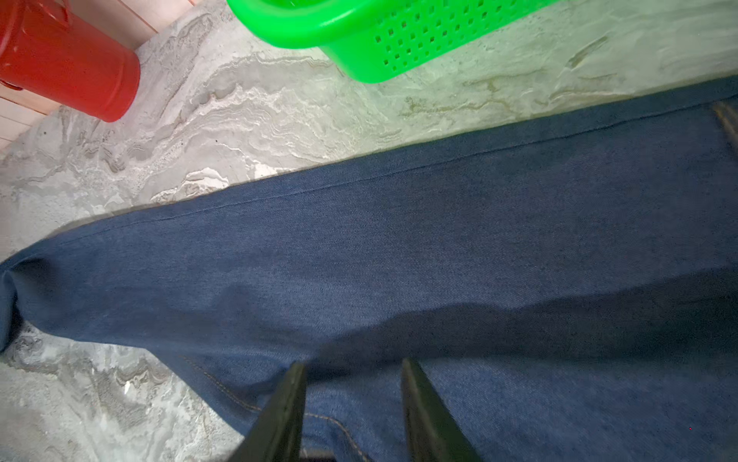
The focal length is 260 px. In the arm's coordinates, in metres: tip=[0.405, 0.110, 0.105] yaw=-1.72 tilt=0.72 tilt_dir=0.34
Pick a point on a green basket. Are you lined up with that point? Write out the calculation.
Green basket: pixel (378, 37)
Spot straight below the gripper: (396, 325)
Gap right in the picture ≈ 0.006 m, ignoring height (the point only appears left of the landing spot because of the viewpoint)
Gap up in the picture ≈ 0.153 m
Picture right, in the arm's axes = (cos(yaw), sin(yaw)) = (cos(-1.72), sin(-1.72)) = (-0.149, -0.989)
Picture up, in the arm's axes = (-sin(yaw), cos(yaw)) = (0.989, -0.149)
Move = gap right * picture right + gap up * picture up = 0.006 * (-0.149, -0.989) + 0.153 * (0.989, -0.149) = (0.150, -0.029) m
Target = tip + move = (0.405, 0.110) + (0.150, -0.029) = (0.555, 0.081) m
Length of the move = sqrt(0.150^2 + (-0.029)^2) = 0.153 m
Lined up (within 0.02 m)? 0.153 >= 0.02, so no
